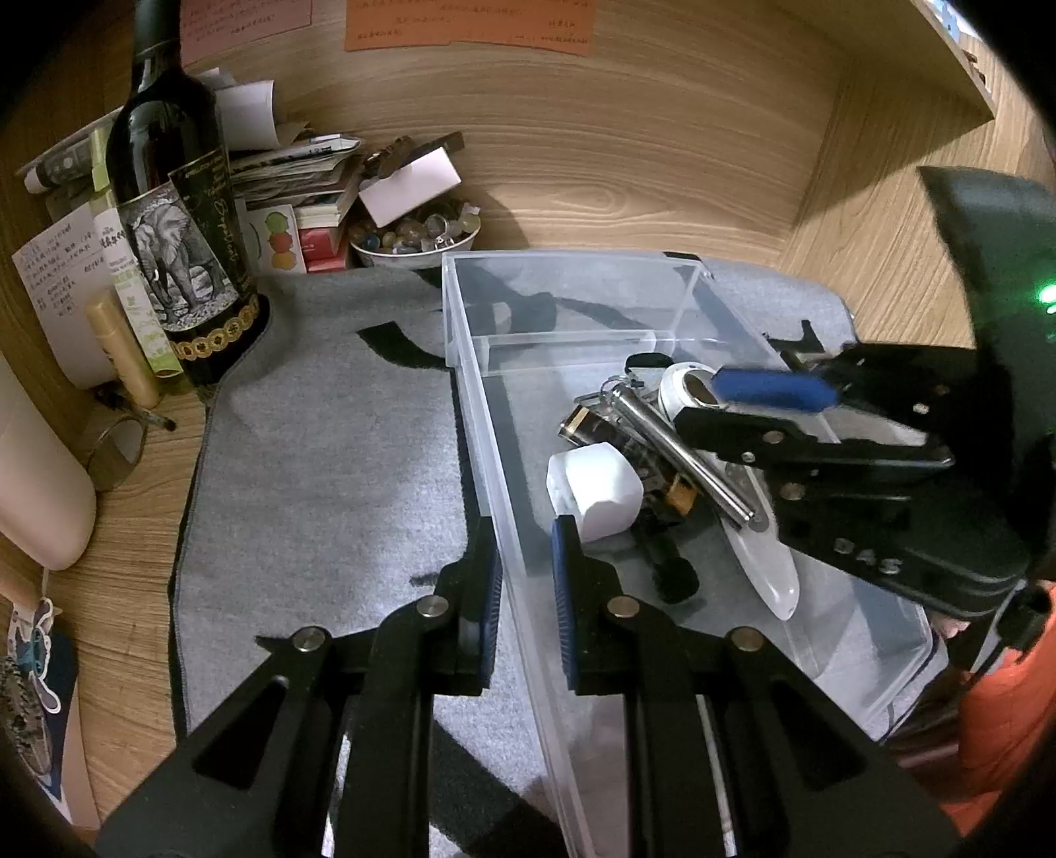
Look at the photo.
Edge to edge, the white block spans 3.7cm.
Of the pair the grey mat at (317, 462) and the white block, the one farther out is the grey mat.
